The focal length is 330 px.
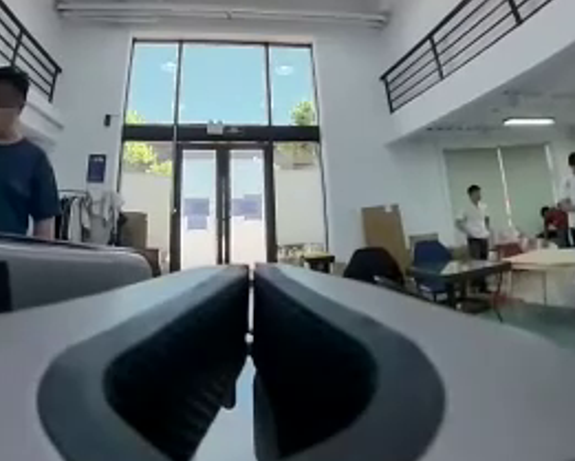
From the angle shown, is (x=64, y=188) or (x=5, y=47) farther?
(x=64, y=188)

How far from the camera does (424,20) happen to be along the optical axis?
430.9 cm

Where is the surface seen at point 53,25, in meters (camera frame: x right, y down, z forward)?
(-3.931, -3.108, 3.951)

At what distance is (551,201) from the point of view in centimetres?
662.0

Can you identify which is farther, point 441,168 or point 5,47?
point 441,168

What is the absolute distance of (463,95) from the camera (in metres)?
3.844

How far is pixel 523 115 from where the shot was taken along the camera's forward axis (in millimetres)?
4704

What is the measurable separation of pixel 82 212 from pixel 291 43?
464.1 centimetres

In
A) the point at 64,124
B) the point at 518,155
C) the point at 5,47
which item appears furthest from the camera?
the point at 518,155

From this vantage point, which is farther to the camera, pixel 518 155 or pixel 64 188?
pixel 518 155

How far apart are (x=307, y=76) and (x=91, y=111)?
3.888 metres

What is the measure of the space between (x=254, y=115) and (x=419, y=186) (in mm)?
3231

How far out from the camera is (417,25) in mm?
4490

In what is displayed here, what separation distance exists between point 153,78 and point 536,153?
8138 millimetres

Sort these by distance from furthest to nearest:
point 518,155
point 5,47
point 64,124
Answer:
point 518,155 → point 64,124 → point 5,47

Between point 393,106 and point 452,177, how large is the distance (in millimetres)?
1788

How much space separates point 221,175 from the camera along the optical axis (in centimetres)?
544.2

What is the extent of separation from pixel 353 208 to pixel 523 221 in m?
3.849

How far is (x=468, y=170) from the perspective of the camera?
20.216ft

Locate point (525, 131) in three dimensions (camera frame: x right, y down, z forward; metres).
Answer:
(4.952, -1.653, 6.000)

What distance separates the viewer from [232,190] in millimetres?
5508

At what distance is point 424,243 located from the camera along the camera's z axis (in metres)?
3.384

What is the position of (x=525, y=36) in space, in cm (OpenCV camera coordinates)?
(260.3, -178.6, 272.6)
